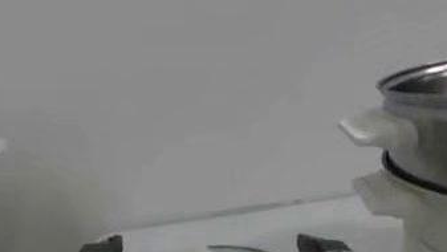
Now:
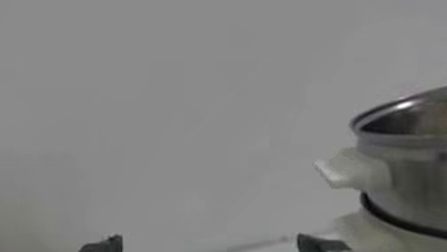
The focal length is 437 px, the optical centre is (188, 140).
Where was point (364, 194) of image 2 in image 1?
[386, 154]
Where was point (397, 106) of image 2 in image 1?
[427, 70]
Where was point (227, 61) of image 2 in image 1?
[251, 19]
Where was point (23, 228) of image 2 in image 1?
[42, 177]
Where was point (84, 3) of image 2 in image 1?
out of view
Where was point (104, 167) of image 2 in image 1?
[122, 121]
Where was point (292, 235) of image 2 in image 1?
[306, 197]
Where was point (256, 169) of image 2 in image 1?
[274, 129]
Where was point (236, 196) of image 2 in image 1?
[253, 156]
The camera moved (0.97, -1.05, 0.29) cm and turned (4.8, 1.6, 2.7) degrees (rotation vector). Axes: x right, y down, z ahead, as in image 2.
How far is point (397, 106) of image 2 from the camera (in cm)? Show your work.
Match in image 1: (427, 70)
Lens distortion: small
Without the rotation = (427, 70) rotated by (-4.8, -1.6, -2.7) degrees = (406, 97)
Parallax in x = 406 - 397 = 9 px, too small to triangulate
Depth ≈ 46.1 cm
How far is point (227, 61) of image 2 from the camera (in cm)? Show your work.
Match in image 1: (251, 19)
Lens distortion: small
Without the rotation = (251, 19) rotated by (-4.8, -1.6, -2.7) degrees = (233, 55)
Parallax in x = 233 - 227 = 6 px, too small to triangulate
Depth ≈ 70.4 cm
